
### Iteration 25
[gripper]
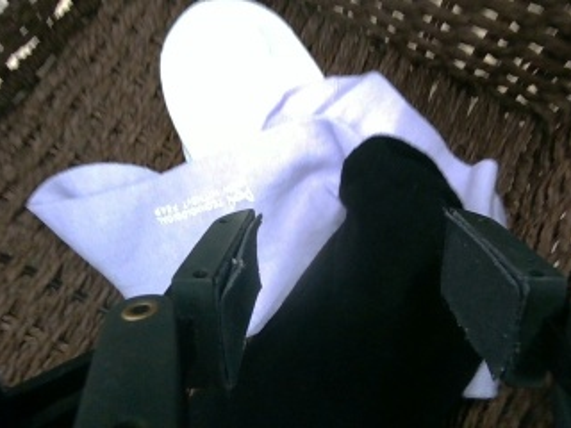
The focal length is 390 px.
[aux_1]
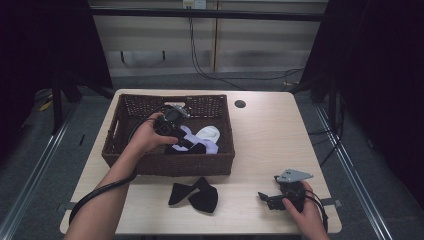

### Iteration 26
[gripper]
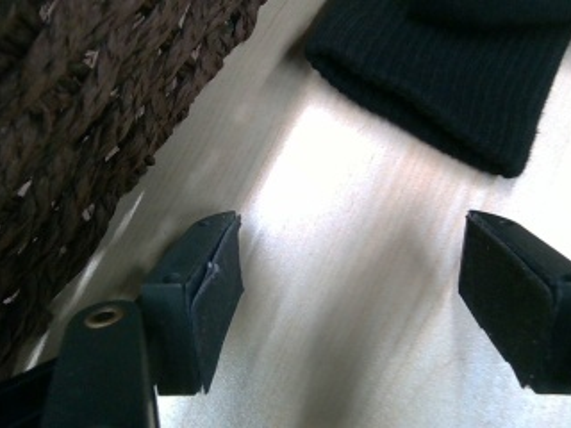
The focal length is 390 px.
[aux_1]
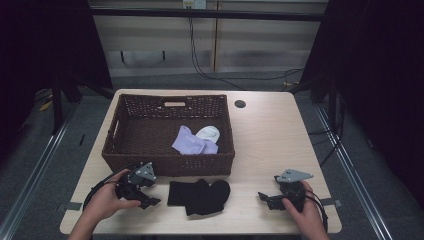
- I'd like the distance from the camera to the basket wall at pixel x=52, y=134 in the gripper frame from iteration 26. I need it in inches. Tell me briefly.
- About 3.1 inches.
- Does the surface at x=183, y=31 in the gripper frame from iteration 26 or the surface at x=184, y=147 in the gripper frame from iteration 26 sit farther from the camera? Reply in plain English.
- The surface at x=184, y=147 in the gripper frame from iteration 26, I'd say.
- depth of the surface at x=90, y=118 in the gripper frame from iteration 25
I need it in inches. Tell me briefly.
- Depth: 7.7 inches.
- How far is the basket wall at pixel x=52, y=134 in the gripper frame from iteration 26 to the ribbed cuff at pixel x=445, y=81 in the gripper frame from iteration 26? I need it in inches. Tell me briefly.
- 4.1 inches
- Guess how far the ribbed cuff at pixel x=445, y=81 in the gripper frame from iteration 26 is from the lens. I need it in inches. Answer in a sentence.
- The ribbed cuff at pixel x=445, y=81 in the gripper frame from iteration 26 sits about 4.5 inches away.
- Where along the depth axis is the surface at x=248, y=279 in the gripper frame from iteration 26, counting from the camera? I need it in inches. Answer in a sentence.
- That's 4.5 inches.
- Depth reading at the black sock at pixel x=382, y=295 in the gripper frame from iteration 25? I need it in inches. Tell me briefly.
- 5.2 inches from the camera.
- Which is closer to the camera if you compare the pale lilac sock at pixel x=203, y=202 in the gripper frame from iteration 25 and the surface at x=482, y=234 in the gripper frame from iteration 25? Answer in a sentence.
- The surface at x=482, y=234 in the gripper frame from iteration 25 sits closer.
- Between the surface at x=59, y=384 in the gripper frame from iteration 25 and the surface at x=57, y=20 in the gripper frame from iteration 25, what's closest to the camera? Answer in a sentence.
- That's the surface at x=59, y=384 in the gripper frame from iteration 25.
